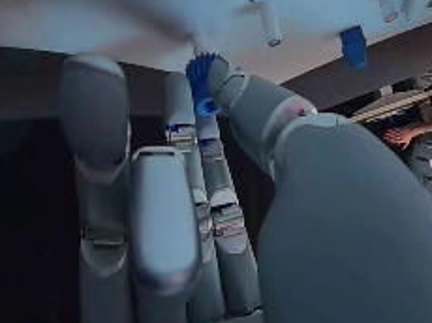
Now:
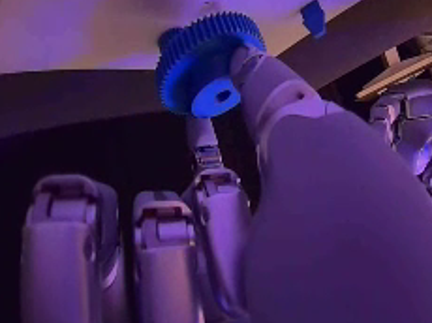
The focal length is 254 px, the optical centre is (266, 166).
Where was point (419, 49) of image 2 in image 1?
[412, 85]
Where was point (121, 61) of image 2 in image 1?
[126, 53]
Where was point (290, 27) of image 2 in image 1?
[322, 49]
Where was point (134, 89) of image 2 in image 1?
[132, 88]
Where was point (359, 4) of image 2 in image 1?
[392, 38]
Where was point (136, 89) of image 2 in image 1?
[135, 89]
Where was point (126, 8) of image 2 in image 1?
out of view
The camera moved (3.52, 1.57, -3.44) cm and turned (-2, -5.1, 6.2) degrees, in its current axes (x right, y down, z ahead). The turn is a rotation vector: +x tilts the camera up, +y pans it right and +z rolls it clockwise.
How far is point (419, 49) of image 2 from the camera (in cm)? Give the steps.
Match in image 1: (412, 85)
Lens distortion: too large to triangulate
Estimated depth ≈ 138.4 cm
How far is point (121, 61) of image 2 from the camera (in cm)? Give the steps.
Match in image 1: (126, 53)
Lens distortion: too large to triangulate
Estimated depth ≈ 16.7 cm
